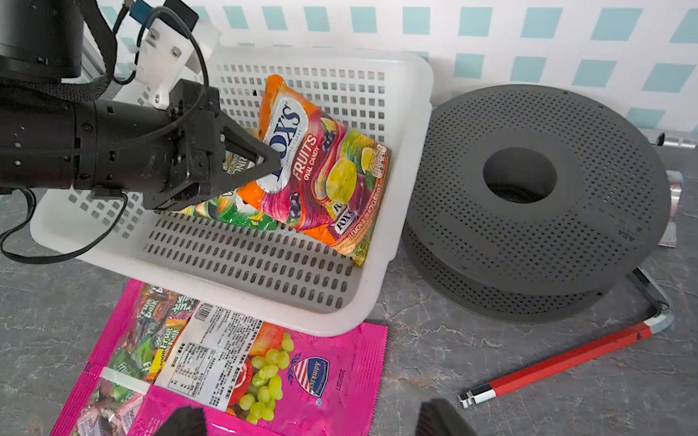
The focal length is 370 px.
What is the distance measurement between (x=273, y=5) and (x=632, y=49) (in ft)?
1.282

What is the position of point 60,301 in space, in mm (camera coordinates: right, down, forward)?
(-343, 93, 402)

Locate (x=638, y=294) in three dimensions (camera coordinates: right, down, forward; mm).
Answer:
(240, 61, 337)

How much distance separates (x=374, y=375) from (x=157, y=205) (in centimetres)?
22.3

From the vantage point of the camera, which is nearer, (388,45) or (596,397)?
(596,397)

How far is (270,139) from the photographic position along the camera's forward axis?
34.9cm

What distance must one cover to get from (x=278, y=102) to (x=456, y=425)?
32.0 cm

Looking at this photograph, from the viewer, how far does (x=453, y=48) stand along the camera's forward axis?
44.2 centimetres

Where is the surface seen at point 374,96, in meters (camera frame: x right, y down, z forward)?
(0.024, -0.123, 0.408)

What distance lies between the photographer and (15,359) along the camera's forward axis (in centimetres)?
37.1

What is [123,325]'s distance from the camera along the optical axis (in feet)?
1.139

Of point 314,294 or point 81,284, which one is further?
point 81,284

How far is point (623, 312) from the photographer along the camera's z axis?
0.331 meters

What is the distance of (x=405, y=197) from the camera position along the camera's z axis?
29.2cm

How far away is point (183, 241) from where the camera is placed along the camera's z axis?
42.4 cm

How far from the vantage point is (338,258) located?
0.386 m

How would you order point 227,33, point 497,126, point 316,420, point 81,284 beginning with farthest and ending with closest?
point 227,33
point 81,284
point 497,126
point 316,420

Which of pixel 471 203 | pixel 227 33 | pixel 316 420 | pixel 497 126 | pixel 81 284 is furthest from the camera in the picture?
pixel 227 33

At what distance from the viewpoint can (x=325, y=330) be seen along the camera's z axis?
244 millimetres

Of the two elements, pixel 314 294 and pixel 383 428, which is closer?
pixel 383 428

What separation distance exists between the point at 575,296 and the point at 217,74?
0.437m

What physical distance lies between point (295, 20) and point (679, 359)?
49.5 cm

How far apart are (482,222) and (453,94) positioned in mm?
234
